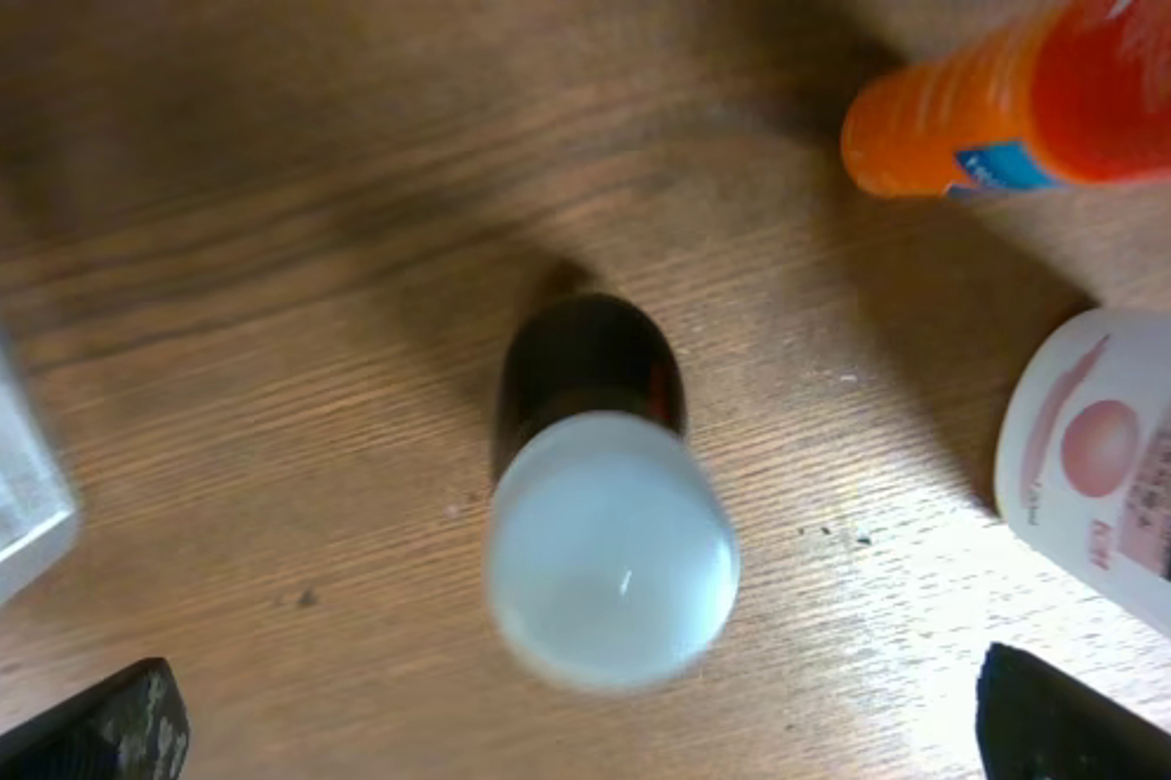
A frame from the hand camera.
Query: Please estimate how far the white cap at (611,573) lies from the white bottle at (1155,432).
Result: Best guess: 12.9 centimetres.
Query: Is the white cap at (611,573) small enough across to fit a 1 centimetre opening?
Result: No
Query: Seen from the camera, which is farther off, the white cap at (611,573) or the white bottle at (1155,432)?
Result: The white bottle is further.
